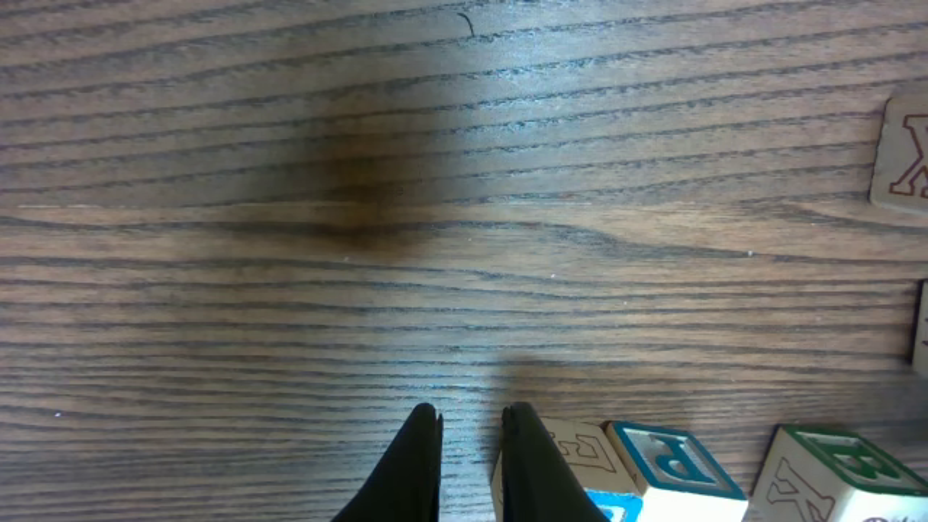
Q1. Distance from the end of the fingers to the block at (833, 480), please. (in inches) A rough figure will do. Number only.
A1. 4

